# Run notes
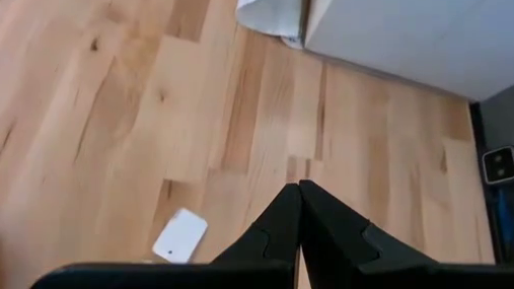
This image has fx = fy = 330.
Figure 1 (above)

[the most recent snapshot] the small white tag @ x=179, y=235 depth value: 33.2cm.
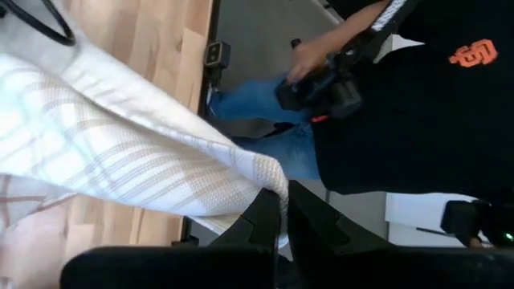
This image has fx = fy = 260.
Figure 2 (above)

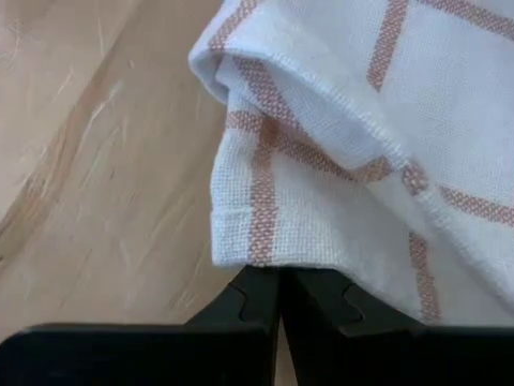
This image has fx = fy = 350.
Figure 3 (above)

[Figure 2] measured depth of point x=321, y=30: 233.9cm.
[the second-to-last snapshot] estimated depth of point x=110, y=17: 41.0cm.
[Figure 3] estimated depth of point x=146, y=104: 10.6cm.
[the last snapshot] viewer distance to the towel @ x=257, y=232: 8.8cm.
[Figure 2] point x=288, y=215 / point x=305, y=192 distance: 1.0cm.
